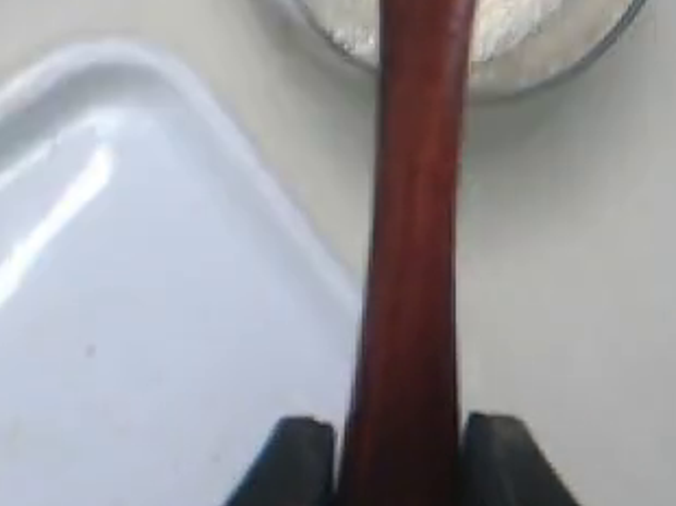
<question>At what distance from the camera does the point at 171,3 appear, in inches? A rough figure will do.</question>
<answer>12 inches.</answer>
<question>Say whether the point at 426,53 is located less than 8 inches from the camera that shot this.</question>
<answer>Yes.</answer>
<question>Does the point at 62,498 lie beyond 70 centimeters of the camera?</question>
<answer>No.</answer>
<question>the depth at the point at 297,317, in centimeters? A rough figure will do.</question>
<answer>33 centimeters.</answer>
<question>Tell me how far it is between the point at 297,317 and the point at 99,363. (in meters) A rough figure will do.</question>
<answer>0.06 meters</answer>
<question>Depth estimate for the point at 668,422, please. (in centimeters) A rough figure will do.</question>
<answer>The point at 668,422 sits about 42 centimeters away.</answer>
